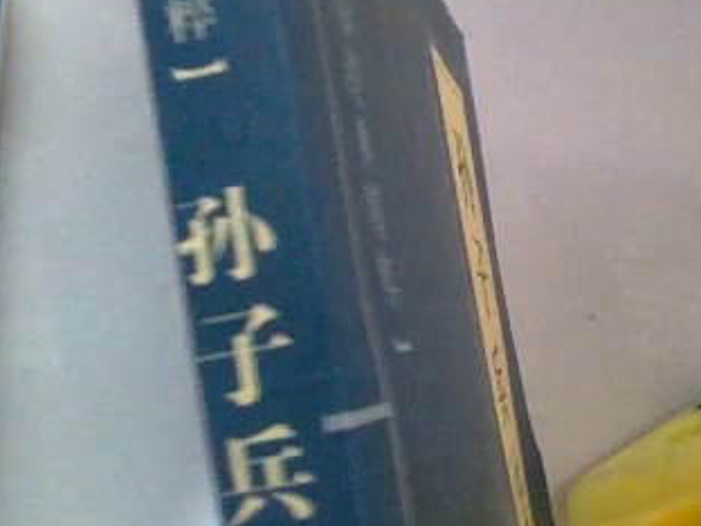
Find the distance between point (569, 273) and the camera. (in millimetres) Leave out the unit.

189

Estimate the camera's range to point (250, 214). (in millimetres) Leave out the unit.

53

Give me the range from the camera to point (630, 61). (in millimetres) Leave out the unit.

205

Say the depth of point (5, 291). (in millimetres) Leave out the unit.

155

